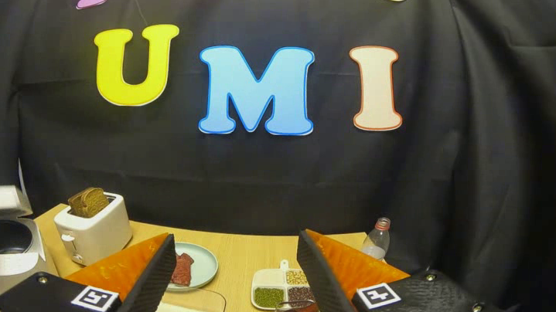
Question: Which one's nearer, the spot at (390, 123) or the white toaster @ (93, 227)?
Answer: It looks like the white toaster @ (93, 227) is nearer.

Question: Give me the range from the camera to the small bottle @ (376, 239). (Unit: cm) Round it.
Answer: Close to 46 cm.

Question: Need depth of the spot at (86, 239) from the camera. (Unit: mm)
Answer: Its depth is about 384 mm.

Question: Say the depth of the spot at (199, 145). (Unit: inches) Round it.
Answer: I'd estimate 28 in.

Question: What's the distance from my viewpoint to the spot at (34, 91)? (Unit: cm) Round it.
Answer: Its depth is about 54 cm.

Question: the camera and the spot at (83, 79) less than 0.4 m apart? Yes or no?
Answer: no

